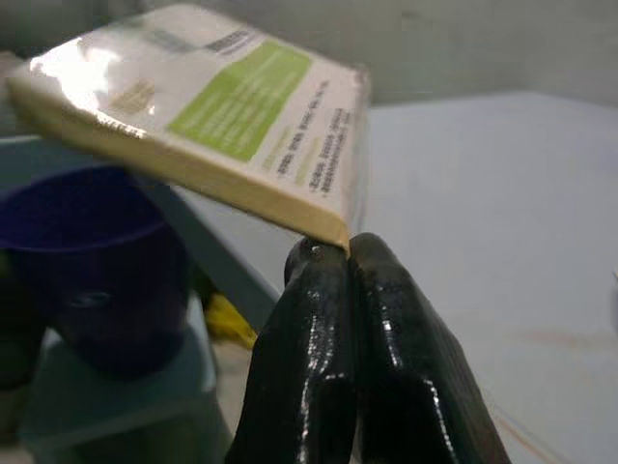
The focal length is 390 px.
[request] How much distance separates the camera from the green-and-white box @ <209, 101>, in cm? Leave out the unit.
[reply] 11.1
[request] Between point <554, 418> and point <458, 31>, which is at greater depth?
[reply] point <458, 31>
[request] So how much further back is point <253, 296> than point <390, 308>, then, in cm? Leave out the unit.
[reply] 13.7
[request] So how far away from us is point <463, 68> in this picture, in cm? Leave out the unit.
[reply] 87.5
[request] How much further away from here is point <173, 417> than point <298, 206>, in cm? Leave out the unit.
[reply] 68.7
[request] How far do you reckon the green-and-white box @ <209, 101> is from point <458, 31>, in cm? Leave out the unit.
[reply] 92.4
